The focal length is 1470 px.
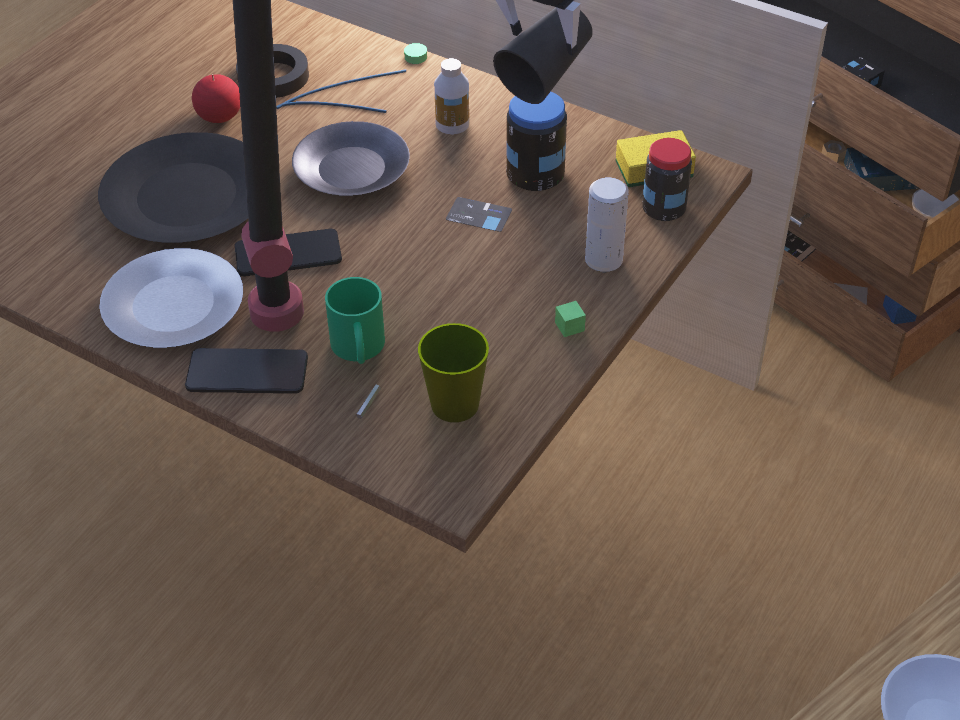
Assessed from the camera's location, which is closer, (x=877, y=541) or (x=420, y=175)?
(x=420, y=175)

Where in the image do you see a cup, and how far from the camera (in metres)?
(539,57), 1.779 metres

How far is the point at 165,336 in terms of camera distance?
77.33 inches

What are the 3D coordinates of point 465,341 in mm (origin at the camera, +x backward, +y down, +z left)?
(-1855, -23, 18)

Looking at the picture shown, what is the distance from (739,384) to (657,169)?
0.842 metres

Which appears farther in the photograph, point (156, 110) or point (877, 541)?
point (877, 541)

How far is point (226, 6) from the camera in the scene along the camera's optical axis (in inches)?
99.39

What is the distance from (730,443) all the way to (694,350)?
0.687 ft

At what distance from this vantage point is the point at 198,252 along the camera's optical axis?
206.9cm

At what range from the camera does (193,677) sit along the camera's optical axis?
2377 millimetres

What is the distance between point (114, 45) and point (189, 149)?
1.106 ft

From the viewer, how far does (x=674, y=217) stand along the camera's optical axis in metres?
2.122

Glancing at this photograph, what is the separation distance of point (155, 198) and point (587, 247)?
2.123ft

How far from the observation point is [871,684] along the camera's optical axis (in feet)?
4.136

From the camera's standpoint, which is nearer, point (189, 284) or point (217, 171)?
point (189, 284)

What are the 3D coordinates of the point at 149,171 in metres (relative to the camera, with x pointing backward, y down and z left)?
(-2.209, -0.284, 0.497)

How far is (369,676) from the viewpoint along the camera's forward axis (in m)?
2.376

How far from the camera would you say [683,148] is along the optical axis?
207.2 centimetres
